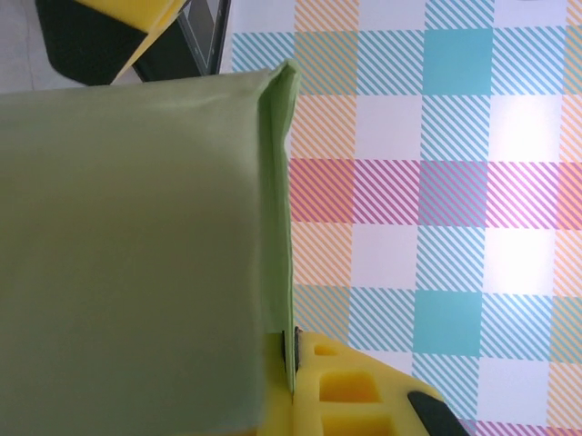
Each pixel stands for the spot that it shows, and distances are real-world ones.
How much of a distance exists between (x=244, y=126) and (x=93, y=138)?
0.026 metres

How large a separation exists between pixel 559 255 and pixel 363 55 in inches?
14.68

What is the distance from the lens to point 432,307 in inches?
19.07

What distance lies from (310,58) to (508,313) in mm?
438

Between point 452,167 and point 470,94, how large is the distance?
0.100 metres

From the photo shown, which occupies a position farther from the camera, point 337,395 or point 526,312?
point 526,312

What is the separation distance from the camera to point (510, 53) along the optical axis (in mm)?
464

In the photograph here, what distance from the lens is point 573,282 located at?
0.467 metres

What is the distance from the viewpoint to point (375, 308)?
492 millimetres

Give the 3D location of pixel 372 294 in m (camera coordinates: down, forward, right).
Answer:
(0.104, 0.491, 0.118)

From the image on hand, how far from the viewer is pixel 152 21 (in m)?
0.096

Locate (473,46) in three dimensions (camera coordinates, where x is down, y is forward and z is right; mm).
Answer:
(-229, 469, 247)

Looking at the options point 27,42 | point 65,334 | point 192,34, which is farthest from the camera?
point 192,34

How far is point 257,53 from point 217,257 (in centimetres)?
49.6

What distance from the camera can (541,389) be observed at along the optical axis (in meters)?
0.475

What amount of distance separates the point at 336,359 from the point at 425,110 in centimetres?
47.3

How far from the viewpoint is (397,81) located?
1.573 feet

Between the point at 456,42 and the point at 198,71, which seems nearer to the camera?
the point at 198,71

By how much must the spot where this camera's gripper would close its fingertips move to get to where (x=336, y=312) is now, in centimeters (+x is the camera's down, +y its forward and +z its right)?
(9.5, 40.4, 6.8)

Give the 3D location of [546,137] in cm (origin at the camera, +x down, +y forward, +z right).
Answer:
(-10.7, 46.4, 34.0)

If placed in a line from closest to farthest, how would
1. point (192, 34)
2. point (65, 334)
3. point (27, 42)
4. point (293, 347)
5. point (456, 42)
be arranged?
point (65, 334) → point (293, 347) → point (27, 42) → point (192, 34) → point (456, 42)

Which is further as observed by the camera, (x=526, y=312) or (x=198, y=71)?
(x=526, y=312)

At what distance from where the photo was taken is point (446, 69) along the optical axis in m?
0.473

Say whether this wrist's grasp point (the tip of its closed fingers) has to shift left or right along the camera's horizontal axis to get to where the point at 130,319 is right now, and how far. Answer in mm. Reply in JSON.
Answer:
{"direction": "left", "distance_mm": 27}

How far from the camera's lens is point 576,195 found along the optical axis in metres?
0.462

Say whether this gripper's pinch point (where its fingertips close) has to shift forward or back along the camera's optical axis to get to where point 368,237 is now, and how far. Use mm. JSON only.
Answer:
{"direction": "forward", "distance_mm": 396}

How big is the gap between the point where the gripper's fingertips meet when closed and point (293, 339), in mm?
19
